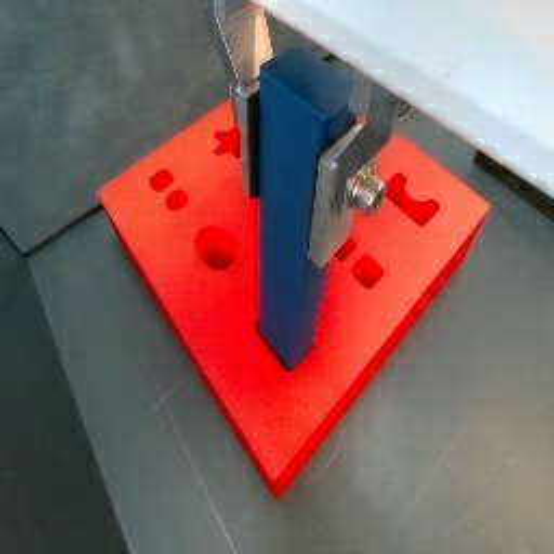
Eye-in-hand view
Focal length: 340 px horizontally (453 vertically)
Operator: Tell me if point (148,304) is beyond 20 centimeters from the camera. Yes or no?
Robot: yes
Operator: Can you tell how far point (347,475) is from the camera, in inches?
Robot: 9.1 inches
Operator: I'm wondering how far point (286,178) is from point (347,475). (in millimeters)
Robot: 169 millimeters
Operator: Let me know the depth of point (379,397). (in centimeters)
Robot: 25.5 centimeters
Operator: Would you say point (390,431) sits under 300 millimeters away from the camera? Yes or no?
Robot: yes
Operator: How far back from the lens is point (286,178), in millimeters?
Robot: 134 millimeters
